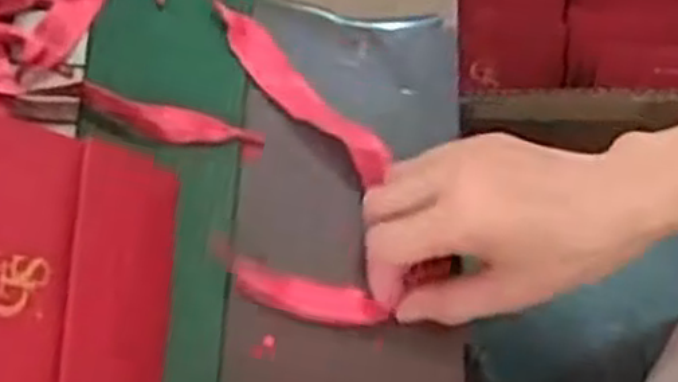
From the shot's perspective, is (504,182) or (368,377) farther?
(368,377)

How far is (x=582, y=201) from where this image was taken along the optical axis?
44.3cm

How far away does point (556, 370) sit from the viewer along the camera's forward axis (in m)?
0.599

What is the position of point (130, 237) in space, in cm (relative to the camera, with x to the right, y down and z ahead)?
(-9.6, 2.2, 46.5)

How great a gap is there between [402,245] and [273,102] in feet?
0.361

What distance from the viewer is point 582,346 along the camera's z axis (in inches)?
23.09

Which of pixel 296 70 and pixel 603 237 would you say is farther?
pixel 296 70

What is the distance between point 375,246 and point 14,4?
230mm

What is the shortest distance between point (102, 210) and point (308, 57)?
136mm

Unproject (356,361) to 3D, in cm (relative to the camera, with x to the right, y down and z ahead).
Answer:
(0.9, 8.4, 49.3)

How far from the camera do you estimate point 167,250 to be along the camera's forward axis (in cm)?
47.8

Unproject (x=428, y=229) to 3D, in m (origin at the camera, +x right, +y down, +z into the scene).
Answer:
(0.040, 0.017, 0.444)

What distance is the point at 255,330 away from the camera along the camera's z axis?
0.491m

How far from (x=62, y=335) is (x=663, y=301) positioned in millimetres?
343

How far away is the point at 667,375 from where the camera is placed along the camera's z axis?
505 mm

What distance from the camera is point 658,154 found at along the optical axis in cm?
44.6

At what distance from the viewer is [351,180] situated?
1.661 feet

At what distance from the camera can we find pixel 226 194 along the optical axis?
1.640ft

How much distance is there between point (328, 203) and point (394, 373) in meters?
0.091

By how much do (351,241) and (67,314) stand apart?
0.143m
